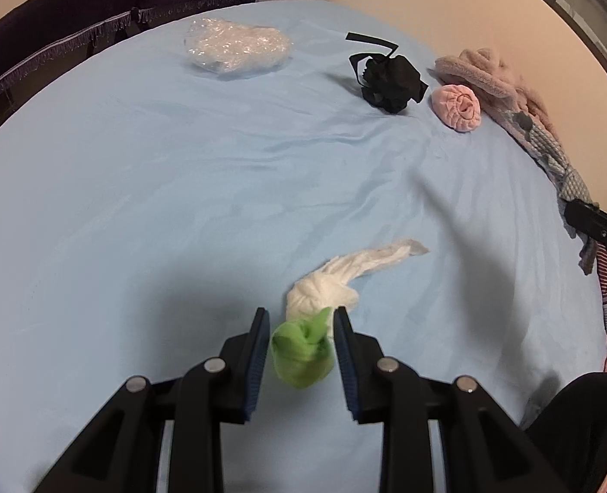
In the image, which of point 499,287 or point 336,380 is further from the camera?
point 499,287

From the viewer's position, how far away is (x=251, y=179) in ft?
0.72

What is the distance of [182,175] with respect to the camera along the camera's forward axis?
0.20 meters

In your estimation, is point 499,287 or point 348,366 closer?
point 348,366

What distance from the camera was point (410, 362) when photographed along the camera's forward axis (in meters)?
0.19

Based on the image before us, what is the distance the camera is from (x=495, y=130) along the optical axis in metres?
0.46

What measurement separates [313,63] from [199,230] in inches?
12.70

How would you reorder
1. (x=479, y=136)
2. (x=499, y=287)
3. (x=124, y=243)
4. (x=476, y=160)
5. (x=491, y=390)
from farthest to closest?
(x=479, y=136) > (x=476, y=160) > (x=499, y=287) > (x=491, y=390) > (x=124, y=243)

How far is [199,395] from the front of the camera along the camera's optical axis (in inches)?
2.40

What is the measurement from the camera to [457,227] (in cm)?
26.5

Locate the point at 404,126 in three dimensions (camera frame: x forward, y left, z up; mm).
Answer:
(319, -138, 165)

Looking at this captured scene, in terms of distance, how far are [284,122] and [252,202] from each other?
10.9cm

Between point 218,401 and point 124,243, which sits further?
point 124,243

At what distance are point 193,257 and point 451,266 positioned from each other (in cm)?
23.8

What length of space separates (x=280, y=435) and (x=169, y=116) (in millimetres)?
305

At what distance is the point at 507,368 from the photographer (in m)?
0.21

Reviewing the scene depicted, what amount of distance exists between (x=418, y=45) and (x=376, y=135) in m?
0.68

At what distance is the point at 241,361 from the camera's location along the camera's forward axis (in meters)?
0.08

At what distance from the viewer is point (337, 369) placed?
0.573 feet

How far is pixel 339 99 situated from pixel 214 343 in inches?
12.32

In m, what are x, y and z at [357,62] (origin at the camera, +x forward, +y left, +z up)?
(0.275, -0.069, 0.237)

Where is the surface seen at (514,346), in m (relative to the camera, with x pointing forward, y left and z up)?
(0.223, -0.251, -0.117)

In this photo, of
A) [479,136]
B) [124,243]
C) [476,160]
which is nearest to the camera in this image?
[124,243]
